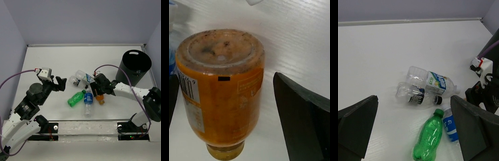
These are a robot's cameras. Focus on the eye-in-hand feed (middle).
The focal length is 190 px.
- From the wrist camera view, how far is the orange bottle at (221, 81) from the fingertips, in meters?
- 0.043 m
